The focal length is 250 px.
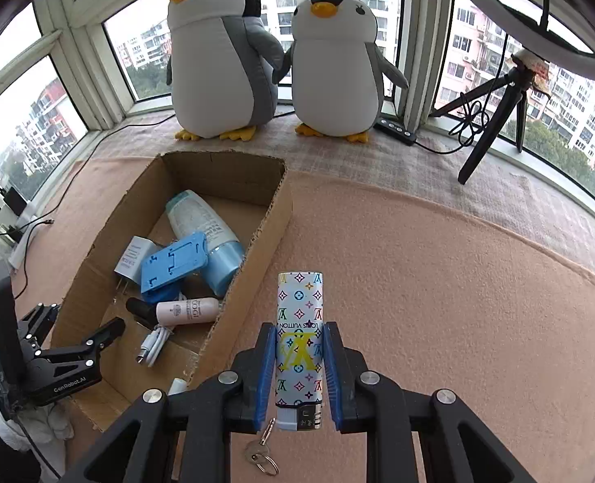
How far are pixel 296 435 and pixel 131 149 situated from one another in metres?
0.534

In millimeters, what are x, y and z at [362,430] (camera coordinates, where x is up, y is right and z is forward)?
(-55, 19, 56)

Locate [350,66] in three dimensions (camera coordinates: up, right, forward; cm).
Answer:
(20.8, 6.1, 23.9)

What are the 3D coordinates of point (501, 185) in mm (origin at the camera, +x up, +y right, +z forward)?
(92, 302, 275)

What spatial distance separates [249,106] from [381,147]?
194 mm

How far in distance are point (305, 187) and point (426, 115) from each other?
0.241 meters

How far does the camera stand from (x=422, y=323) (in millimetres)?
189

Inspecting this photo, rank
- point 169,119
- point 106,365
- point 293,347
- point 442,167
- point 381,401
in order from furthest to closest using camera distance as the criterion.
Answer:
point 169,119 → point 442,167 → point 106,365 → point 293,347 → point 381,401

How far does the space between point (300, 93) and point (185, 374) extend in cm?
34.3

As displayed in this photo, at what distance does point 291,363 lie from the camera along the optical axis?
0.101 metres

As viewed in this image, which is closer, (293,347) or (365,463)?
(293,347)

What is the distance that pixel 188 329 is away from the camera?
7.71 inches

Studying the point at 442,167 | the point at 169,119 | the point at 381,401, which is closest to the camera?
the point at 381,401

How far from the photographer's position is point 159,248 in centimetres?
24.6

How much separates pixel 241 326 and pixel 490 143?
0.350 m

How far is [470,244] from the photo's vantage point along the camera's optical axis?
0.742ft

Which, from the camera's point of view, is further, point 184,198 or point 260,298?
point 184,198

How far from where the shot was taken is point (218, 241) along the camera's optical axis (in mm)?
204

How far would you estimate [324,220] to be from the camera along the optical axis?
0.254 m

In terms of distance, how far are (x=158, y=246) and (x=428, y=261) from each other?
27.8 centimetres

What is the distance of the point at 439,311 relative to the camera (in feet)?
0.631

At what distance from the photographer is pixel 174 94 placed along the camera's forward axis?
12.23 inches

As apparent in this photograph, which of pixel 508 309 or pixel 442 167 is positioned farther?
pixel 442 167
